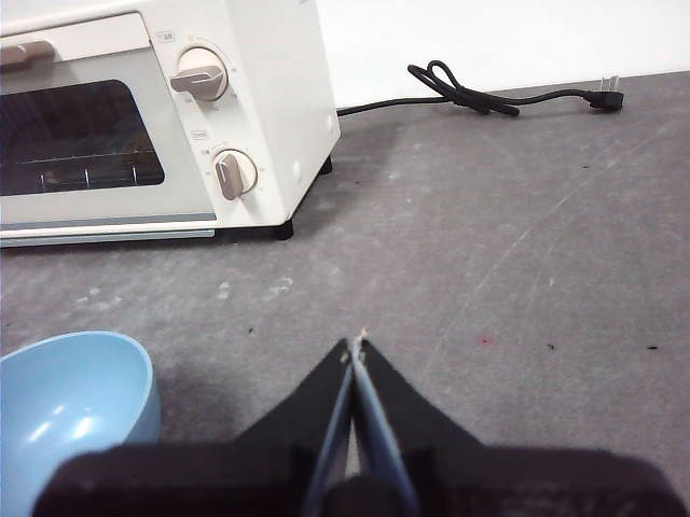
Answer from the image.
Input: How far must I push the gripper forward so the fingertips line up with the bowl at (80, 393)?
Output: Estimated 0.12 metres.
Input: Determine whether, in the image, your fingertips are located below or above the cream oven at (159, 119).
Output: The fingertips appear below the cream oven at (159, 119) in the image.
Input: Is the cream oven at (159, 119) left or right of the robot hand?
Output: The answer is left.
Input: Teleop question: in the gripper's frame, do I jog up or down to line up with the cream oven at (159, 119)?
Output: Go up.
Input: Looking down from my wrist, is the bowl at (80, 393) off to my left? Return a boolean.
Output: true
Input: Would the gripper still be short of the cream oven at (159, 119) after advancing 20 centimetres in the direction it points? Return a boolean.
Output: true
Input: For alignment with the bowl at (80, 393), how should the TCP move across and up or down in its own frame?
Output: Go 0.16 metres left and 0.10 metres down.
